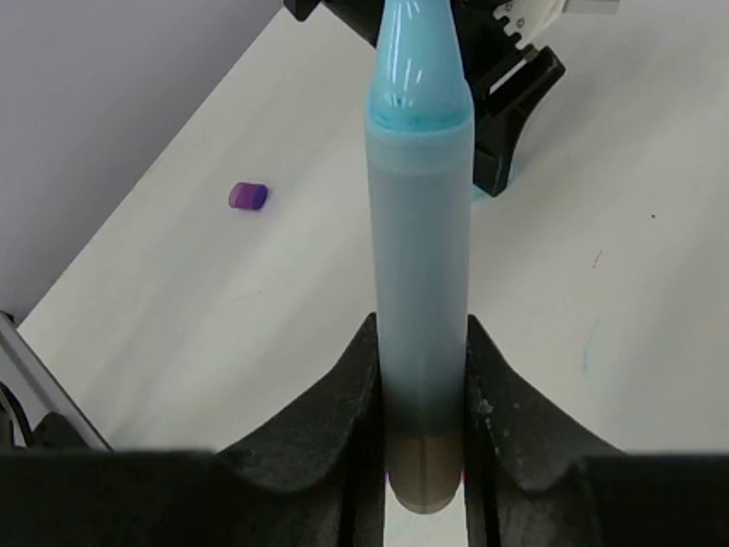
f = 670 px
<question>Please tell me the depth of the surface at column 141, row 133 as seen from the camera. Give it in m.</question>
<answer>0.802 meters</answer>
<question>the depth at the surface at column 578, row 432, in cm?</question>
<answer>8.4 centimeters</answer>
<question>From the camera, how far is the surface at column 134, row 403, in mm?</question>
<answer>582 millimeters</answer>
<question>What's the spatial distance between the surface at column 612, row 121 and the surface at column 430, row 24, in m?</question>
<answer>0.427 meters</answer>
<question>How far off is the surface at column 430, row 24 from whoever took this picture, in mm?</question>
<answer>79 millimeters</answer>
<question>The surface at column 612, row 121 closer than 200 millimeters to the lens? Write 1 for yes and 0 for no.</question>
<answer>0</answer>
